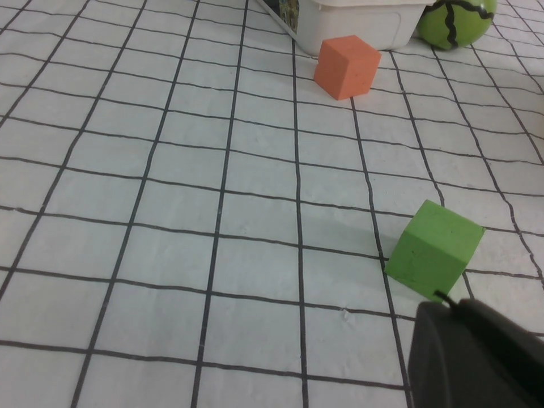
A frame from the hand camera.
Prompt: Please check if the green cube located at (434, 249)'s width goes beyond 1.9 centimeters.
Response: Yes

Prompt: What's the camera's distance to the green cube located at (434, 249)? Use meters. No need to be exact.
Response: 0.26

